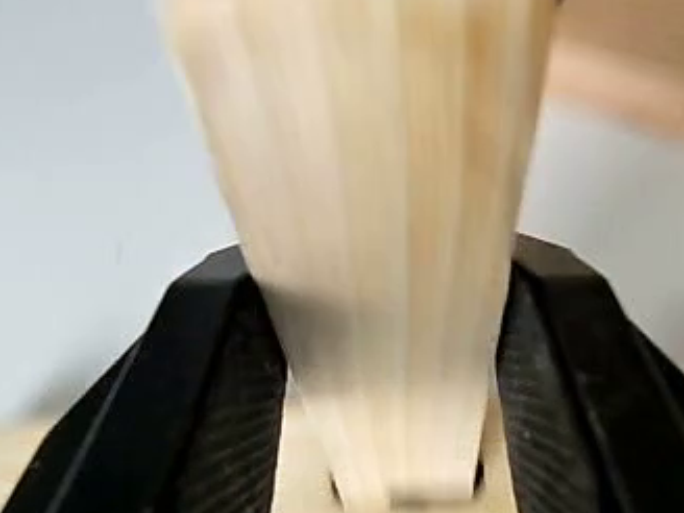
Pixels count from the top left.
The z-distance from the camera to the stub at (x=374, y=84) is 5 centimetres.
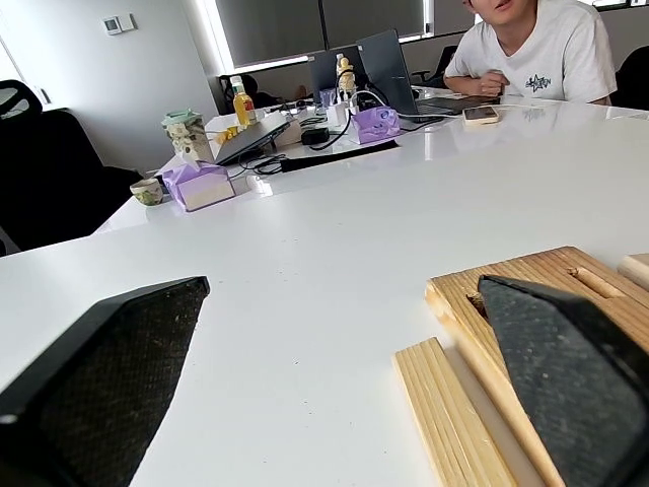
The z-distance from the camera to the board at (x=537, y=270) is 25 centimetres.
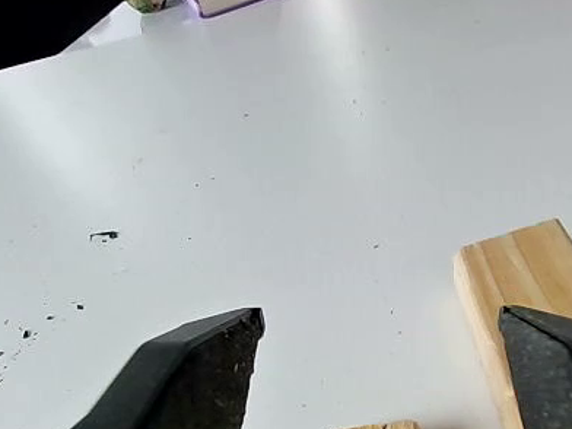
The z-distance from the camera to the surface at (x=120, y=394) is 7 centimetres.
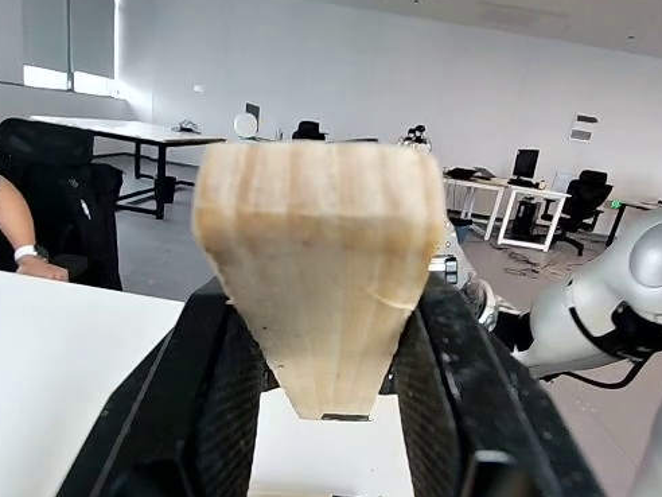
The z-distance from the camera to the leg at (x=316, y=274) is 6 centimetres.
